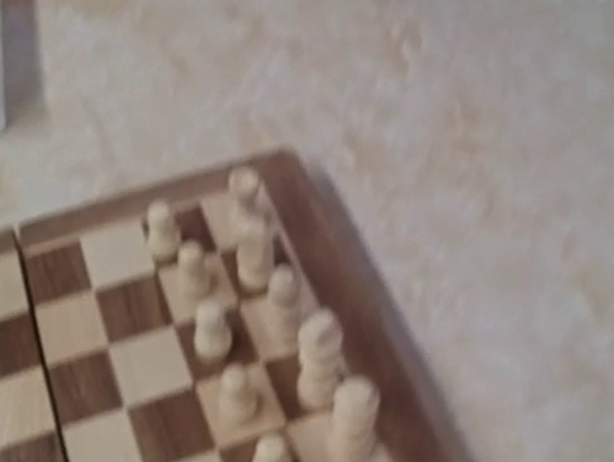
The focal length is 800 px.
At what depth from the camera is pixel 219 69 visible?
483 millimetres

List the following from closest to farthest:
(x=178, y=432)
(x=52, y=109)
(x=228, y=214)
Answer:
(x=178, y=432) < (x=228, y=214) < (x=52, y=109)

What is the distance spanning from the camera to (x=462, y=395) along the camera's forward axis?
355 millimetres

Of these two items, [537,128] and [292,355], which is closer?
[292,355]

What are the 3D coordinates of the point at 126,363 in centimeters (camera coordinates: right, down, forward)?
(-7.7, 5.6, 33.6)

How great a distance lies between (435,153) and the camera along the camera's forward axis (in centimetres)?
44.2

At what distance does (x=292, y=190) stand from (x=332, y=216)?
32mm

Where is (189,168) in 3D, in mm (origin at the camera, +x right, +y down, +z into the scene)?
(-64, -34, 435)

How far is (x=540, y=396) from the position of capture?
35.4 centimetres

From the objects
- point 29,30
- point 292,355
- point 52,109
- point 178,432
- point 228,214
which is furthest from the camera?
point 29,30

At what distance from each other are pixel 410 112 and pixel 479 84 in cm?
5.1

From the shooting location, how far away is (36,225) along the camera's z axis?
380 millimetres

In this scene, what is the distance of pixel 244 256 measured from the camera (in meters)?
0.343

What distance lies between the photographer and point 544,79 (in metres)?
0.480

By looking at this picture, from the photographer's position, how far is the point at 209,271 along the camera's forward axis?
1.197 ft

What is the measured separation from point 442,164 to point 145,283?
0.178 metres

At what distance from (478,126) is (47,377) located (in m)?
0.272

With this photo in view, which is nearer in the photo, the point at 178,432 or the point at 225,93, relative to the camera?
the point at 178,432

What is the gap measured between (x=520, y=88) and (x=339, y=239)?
160mm

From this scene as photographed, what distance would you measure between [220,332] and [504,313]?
14.1cm

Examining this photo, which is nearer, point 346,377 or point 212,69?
point 346,377

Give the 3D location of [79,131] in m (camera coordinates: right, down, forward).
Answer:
(-0.131, -0.058, 0.453)

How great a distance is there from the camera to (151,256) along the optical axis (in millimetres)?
369
